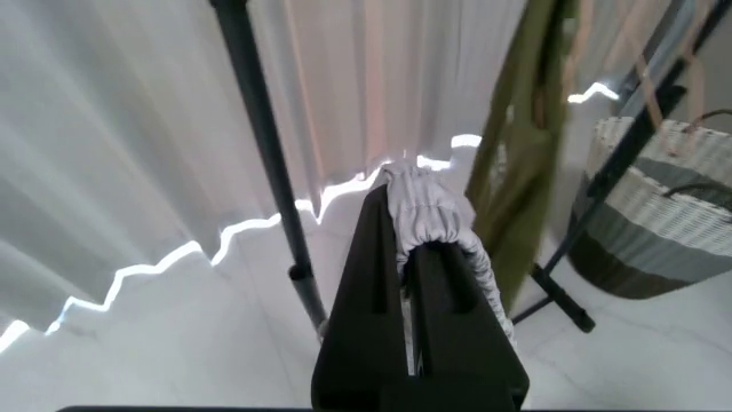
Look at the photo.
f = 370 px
Input: Depth estimate for pixel [105, 147], please.
Output: In camera coordinates, pixel [105, 147] has a depth of 38.0 in.
Input: am i right that pixel [574, 276] is further from camera than pixel [56, 236]
Write 1 for yes and 0 for no.
Output: 1
Input: Quick one: depth of pixel [308, 36]?
Output: Looking through the camera, pixel [308, 36] is about 39.7 in away.
Input: Does pixel [621, 261] or pixel [101, 66] sit farther from the camera?
Output: In terms of distance to the camera, between pixel [621, 261] and pixel [101, 66] the larger belongs to pixel [621, 261].
Input: Is the separation between pixel [382, 48] and the camera under 19 in? Write 1 for yes and 0 for no.
Output: 0
Input: Can you estimate how far pixel [105, 147] is from pixel [56, 236]?
Output: The direct distance between pixel [56, 236] and pixel [105, 147] works out to 13.4 in.
Input: Please compute the straight-line distance between pixel [382, 48] and pixel [101, 66].
Output: A string stretched from pixel [382, 48] to pixel [101, 66] would measure 29.0 in.
Input: I need the actual distance from pixel [574, 276] to pixel [308, 36], not the on-screen one.
Output: The straight-line distance between pixel [574, 276] and pixel [308, 36] is 44.7 in.
